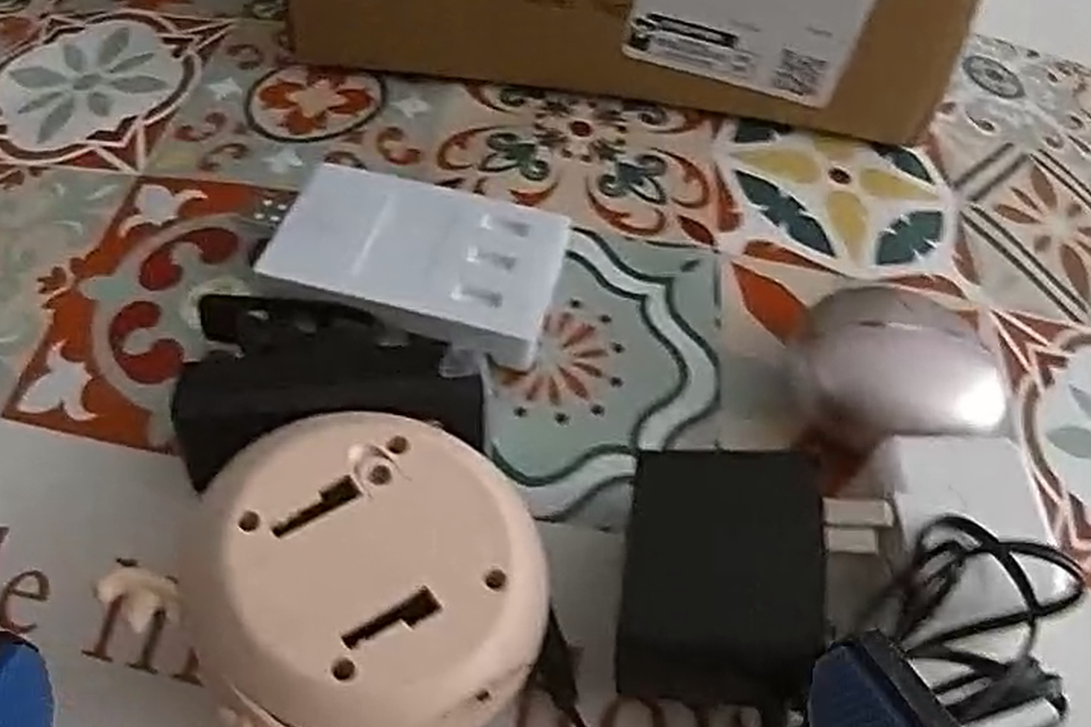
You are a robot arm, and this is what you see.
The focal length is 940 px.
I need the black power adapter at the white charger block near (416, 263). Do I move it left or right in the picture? left
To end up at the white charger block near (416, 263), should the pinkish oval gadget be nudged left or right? left
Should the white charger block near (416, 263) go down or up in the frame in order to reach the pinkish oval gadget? down
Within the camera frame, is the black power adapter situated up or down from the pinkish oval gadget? down
